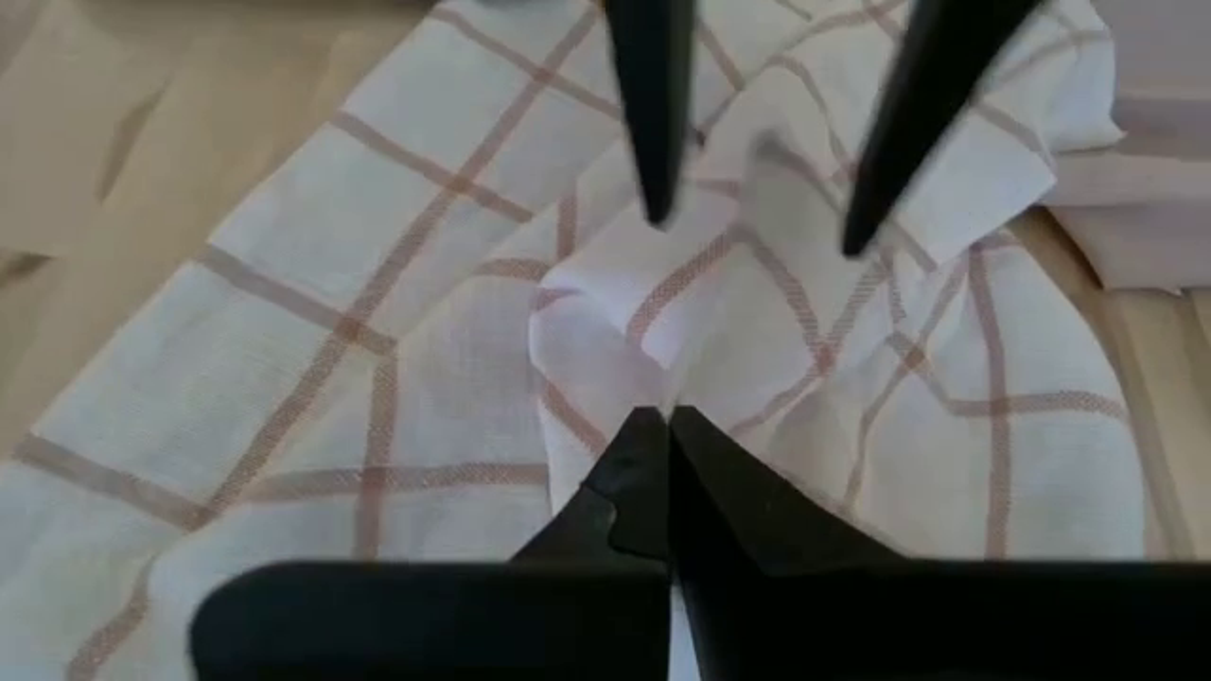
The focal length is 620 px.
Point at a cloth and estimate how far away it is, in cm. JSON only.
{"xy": [354, 400], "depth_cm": 18.2}
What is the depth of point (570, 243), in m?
0.211
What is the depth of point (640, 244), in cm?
18.7
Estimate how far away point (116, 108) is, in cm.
20.0
